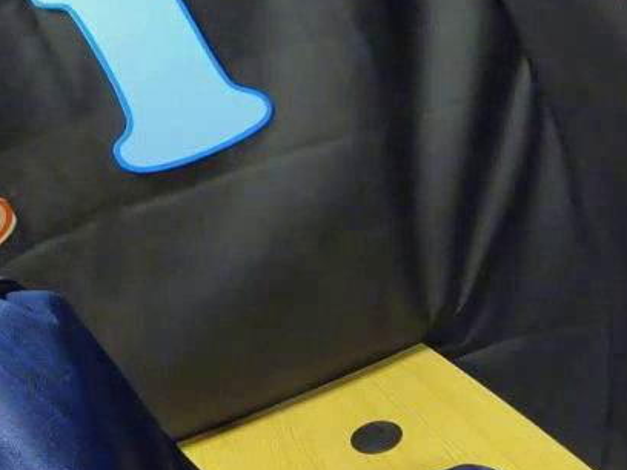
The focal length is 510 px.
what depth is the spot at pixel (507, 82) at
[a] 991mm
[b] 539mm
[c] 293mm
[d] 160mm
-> [b] 539mm
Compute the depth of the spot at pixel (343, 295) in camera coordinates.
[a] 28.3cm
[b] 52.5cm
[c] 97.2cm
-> [b] 52.5cm
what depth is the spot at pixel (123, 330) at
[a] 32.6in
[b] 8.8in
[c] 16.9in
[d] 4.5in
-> [c] 16.9in
